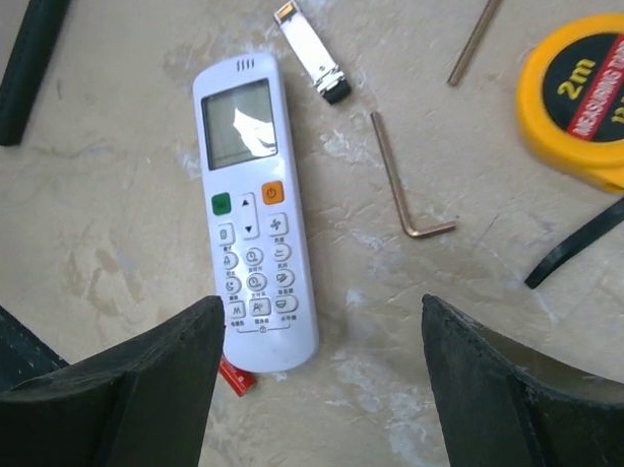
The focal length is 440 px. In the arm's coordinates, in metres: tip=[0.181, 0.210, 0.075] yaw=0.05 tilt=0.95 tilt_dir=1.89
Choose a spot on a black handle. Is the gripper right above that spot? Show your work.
Black handle: pixel (23, 83)
Spot straight below the gripper: (367, 296)
Offset right in the image ≈ -0.205 m
Offset up in the image ≈ 0.123 m
Image right, in the arm's axes = (cos(yaw), sin(yaw)) = (cos(0.05), sin(0.05)) = (0.999, 0.050)
Image up, in the arm's axes = (-sin(yaw), cos(yaw)) = (-0.050, 0.999)
Move = offset right * image right + offset up * image up = -0.205 * (0.999, 0.050) + 0.123 * (-0.050, 0.999) = (-0.211, 0.113) m
New position = tip + move = (0.181, 0.210) + (-0.211, 0.113) = (-0.030, 0.323) m
Length of the move = sqrt((-0.211)^2 + 0.113^2) = 0.239 m
Lined up (within 0.02 m)? 0.239 >= 0.02, so no
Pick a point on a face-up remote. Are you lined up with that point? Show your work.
Face-up remote: pixel (263, 283)
Spot straight below the gripper: (367, 296)
Offset right in the image ≈ -0.041 m
Offset up in the image ≈ 0.006 m
Image right, in the arm's axes = (cos(yaw), sin(yaw)) = (cos(0.05), sin(0.05)) = (0.999, 0.050)
Image up, in the arm's axes = (-sin(yaw), cos(yaw)) = (-0.050, 0.999)
Move = offset right * image right + offset up * image up = -0.041 * (0.999, 0.050) + 0.006 * (-0.050, 0.999) = (-0.041, 0.004) m
New position = tip + move = (0.181, 0.210) + (-0.041, 0.004) = (0.140, 0.214) m
Length of the move = sqrt((-0.041)^2 + 0.004^2) = 0.041 m
Lined up (within 0.02 m)? 0.041 >= 0.02, so no
